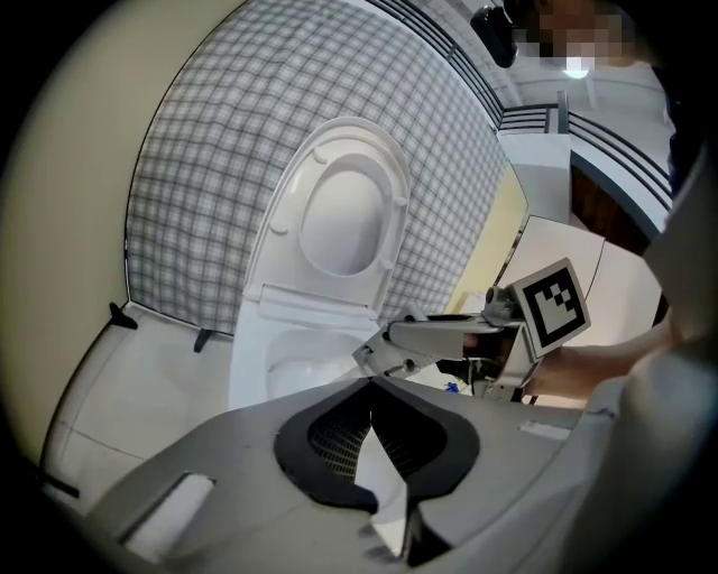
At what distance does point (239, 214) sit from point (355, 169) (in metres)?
0.43

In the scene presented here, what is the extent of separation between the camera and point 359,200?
1.480ft

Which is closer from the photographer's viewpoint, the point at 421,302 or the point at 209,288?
the point at 209,288

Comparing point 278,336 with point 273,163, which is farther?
point 273,163

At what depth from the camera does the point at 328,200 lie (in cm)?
41.4

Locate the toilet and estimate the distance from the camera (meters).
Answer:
(282,358), 0.347 meters

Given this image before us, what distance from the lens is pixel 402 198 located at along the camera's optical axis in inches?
17.33

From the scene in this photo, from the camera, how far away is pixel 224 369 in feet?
1.80

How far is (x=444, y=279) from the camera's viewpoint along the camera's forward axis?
108.9 centimetres

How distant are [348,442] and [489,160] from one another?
1.50m

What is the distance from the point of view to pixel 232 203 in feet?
1.57

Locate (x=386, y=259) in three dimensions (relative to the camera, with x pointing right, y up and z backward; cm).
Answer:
(7.4, 8.5, -48.4)

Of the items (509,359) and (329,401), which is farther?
(509,359)

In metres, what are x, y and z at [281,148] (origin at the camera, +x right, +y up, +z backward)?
(-0.280, 0.492, -0.459)

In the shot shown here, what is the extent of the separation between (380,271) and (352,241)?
0.395 ft

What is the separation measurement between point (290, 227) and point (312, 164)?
0.15 metres

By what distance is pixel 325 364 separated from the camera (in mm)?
410

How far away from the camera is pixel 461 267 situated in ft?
3.67
